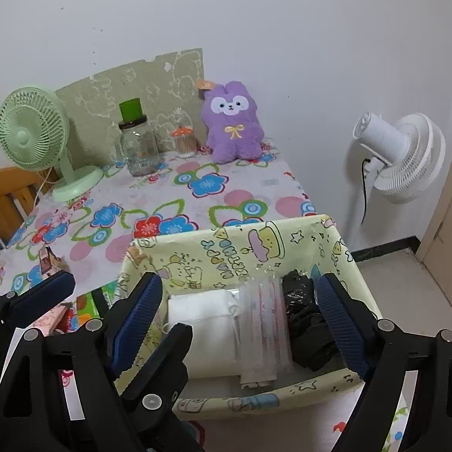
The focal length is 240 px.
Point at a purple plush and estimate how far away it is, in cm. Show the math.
Position in the image: (229, 110)
Edge pixels: (206, 126), (256, 118)
Apparent size = √((256 − 206)² + (126 − 118)²) = 51 px
Actual size ≈ 12.2 cm
Depth = focal length × actual size ÷ apparent size = 240 × 12.2 ÷ 51 = 57.4 cm
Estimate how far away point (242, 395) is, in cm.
17.0
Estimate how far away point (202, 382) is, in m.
0.181
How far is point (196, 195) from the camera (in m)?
0.453
